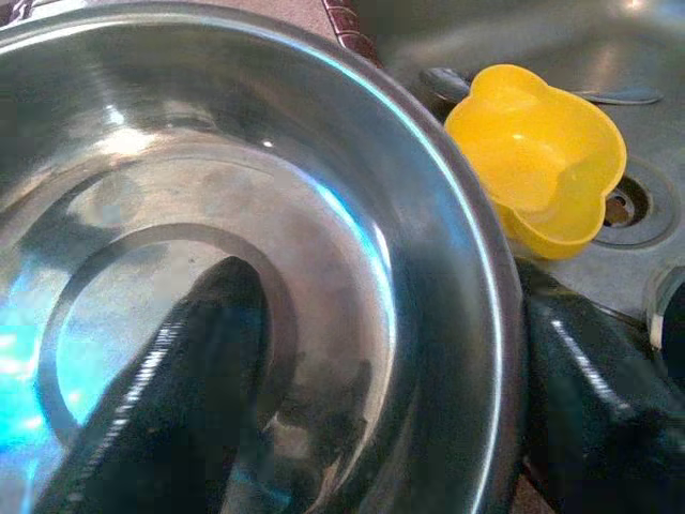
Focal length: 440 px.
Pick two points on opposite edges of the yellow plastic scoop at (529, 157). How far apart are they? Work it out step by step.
Actual size ≈ 10.6 cm
Endpoints: (452, 111), (604, 202)
Apparent size = √((604 - 452)² + (202 - 111)²) = 177 px
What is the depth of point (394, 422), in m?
0.10
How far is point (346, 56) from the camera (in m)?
0.10
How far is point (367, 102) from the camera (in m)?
0.10
